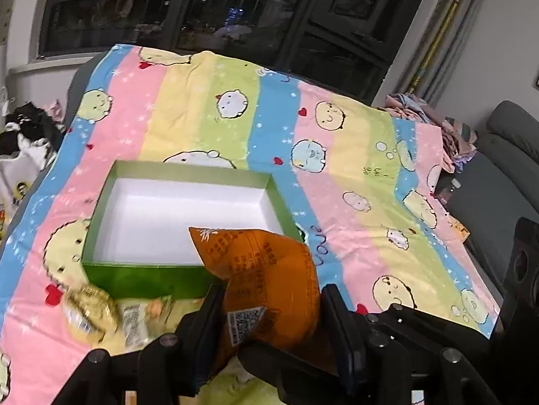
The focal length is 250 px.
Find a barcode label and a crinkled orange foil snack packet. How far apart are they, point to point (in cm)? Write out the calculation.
Barcode label: at (243, 320), depth ≈ 9.6 cm
Crinkled orange foil snack packet: at (273, 292), depth ≈ 10.2 cm
Difference across the image ≈ 1.6 cm
Depth difference = 10.2 - 9.6 = 0.6 cm
Straight-line distance = √(difference across the image² + depth difference²) = √(1.6² + 0.6²) = 1.7 cm
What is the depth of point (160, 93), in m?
0.48
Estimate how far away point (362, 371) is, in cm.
6.9
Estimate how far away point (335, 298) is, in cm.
10.6
